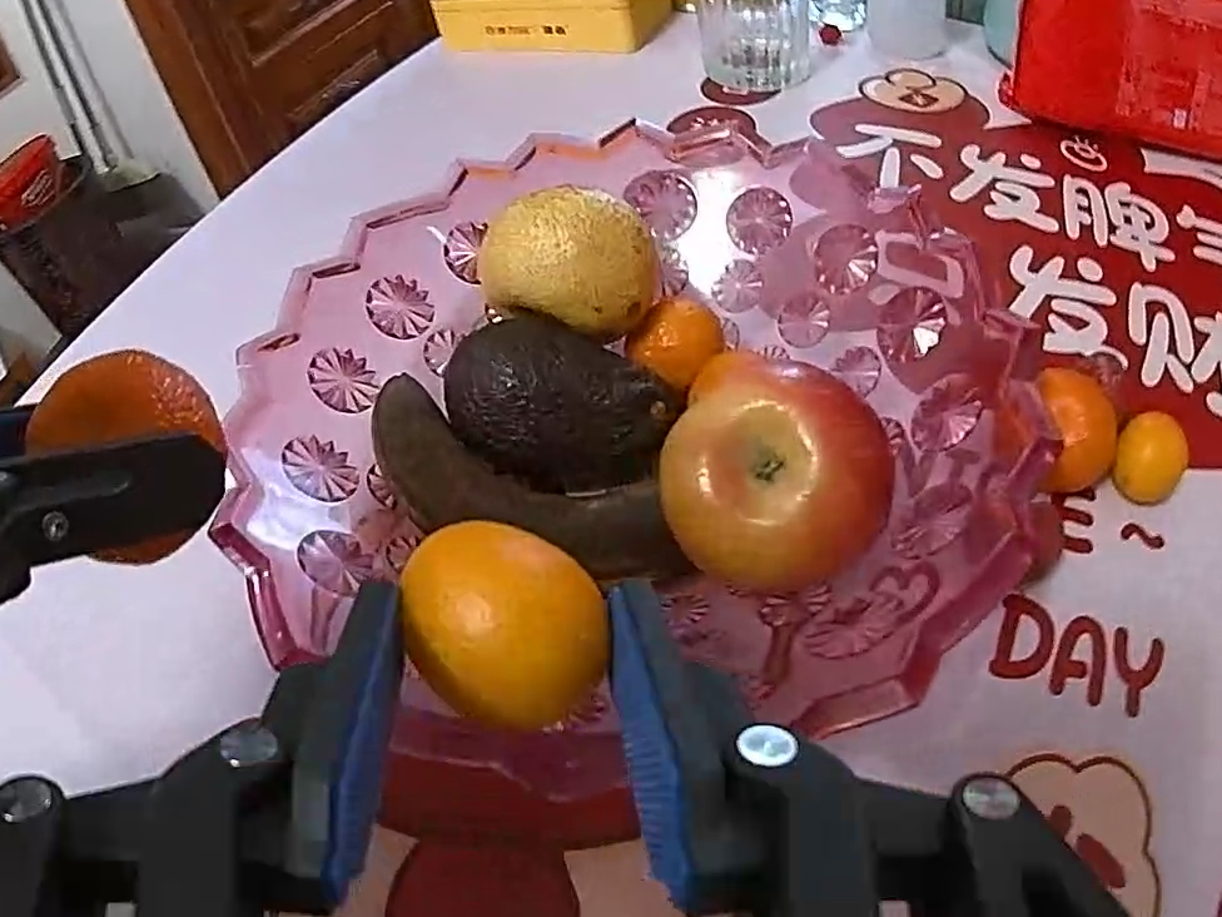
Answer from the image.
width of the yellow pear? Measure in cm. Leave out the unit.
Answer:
6.8
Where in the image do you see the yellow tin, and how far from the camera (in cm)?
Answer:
x=551, y=4, 54.7 centimetres
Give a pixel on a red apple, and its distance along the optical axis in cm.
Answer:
x=771, y=472, 19.8 centimetres
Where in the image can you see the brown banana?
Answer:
x=463, y=496
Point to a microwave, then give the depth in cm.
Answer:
not found
